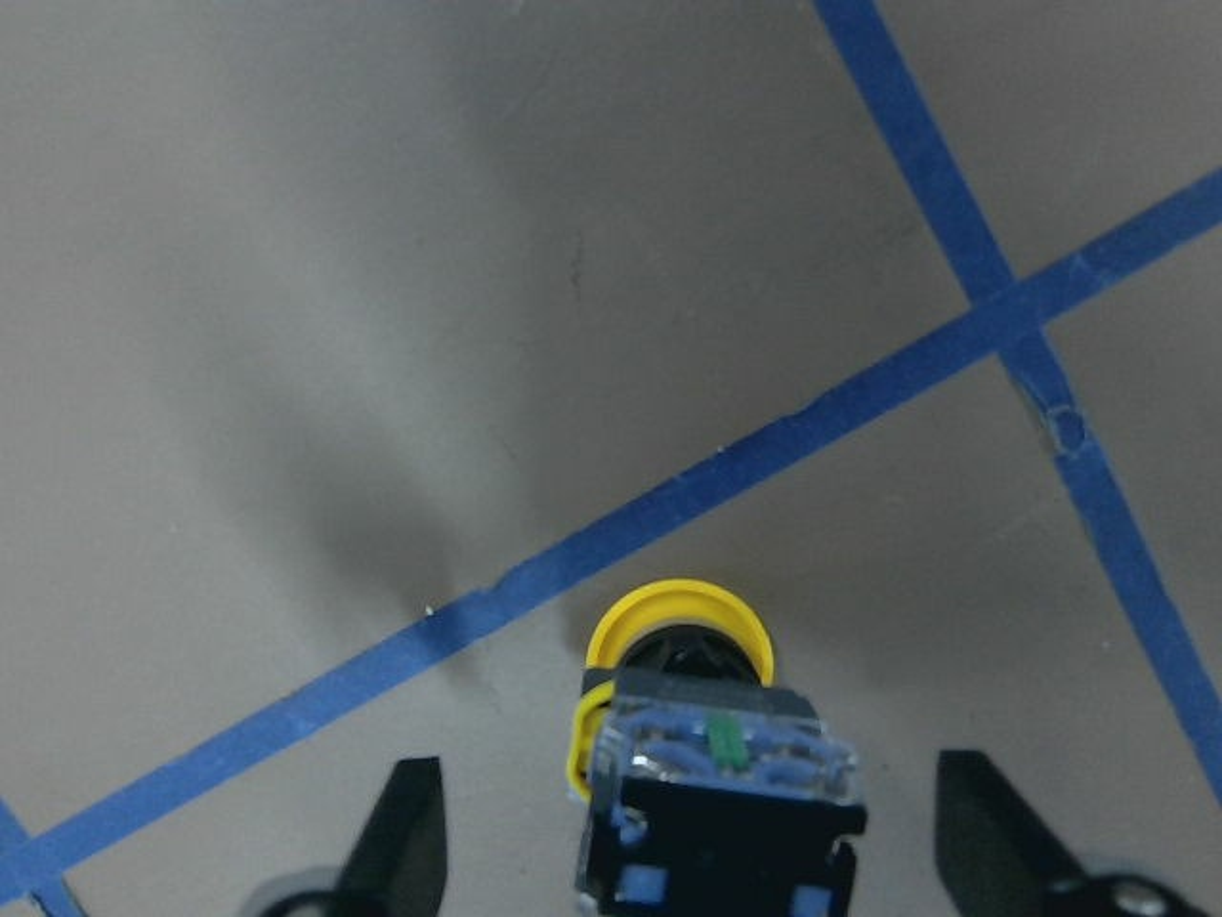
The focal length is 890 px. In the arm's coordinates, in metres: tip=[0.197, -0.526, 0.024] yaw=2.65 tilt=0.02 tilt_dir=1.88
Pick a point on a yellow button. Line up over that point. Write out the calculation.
Yellow button: at (676, 631)
Spot straight below the gripper: (672, 709)
Error right in the picture: about 0.000 m
Error up in the picture: about 0.024 m
Picture right, in the arm's axes = (cos(yaw), sin(yaw)) = (cos(2.65), sin(2.65)) = (-0.882, 0.472)
Picture up, in the arm's axes = (-sin(yaw), cos(yaw)) = (-0.472, -0.882)
Move = error right * picture right + error up * picture up = 0.000 * (-0.882, 0.472) + 0.024 * (-0.472, -0.882) = (-0.011, -0.021) m
Goal = tip + move = (0.197, -0.526) + (-0.011, -0.021) = (0.186, -0.547) m
Length of the move = sqrt((-0.011)^2 + (-0.021)^2) = 0.024 m
Already lined up (within 0.02 m)? 0.024 >= 0.02, so no
